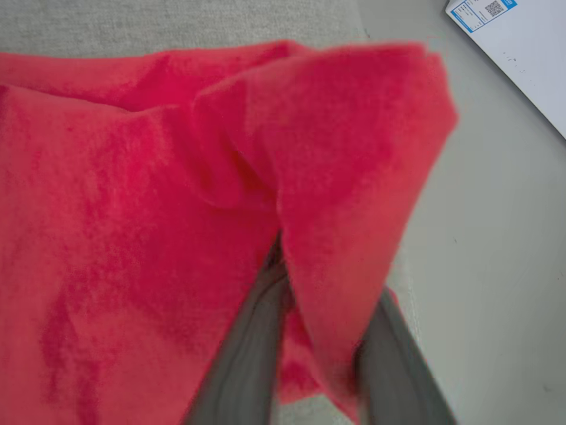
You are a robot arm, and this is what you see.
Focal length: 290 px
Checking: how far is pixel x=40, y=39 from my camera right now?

0.120m.

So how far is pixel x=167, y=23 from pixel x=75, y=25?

0.037m.

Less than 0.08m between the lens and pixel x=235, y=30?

No.

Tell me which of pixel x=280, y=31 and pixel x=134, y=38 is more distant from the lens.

Pixel x=280, y=31.

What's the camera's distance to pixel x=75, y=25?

0.123m.

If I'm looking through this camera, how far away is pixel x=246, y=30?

0.147m.

